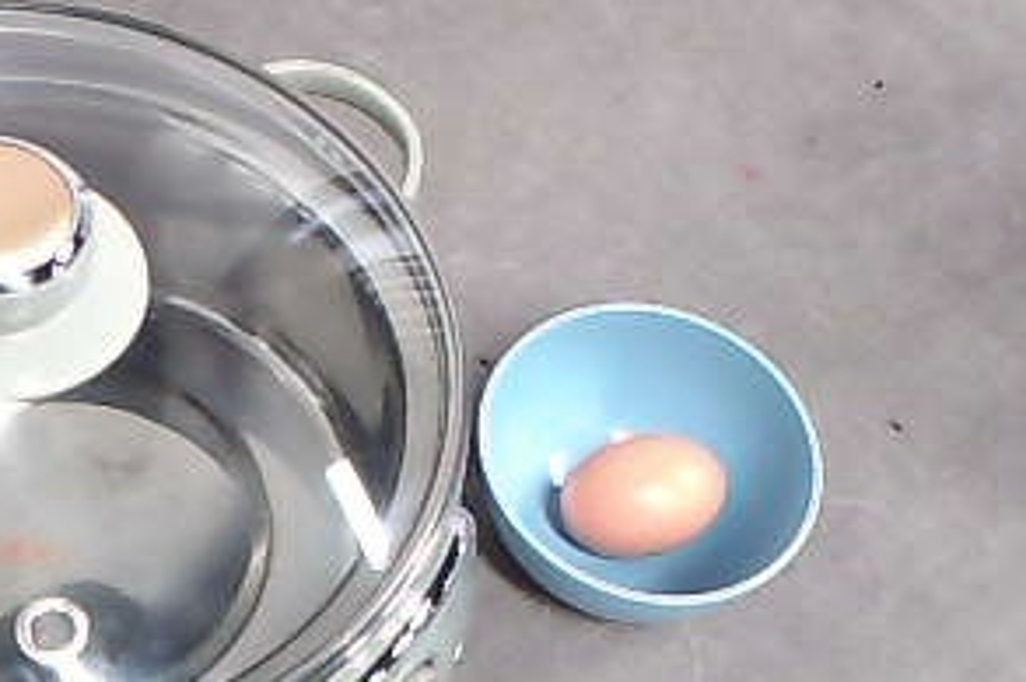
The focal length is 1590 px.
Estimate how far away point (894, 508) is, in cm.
60.9
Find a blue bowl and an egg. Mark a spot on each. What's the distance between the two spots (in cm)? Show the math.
Blue bowl: at (607, 372), depth ≈ 57.5 cm
Egg: at (639, 494), depth ≈ 54.0 cm
Difference in the image plane ≈ 4.6 cm
Depth difference = 57.5 − 54.0 = 3.5 cm
Straight-line distance = √(difference in the image plane² + depth difference²) = √(4.6² + 3.5²) = 5.8 cm
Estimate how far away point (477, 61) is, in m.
0.69
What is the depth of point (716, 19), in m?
0.72
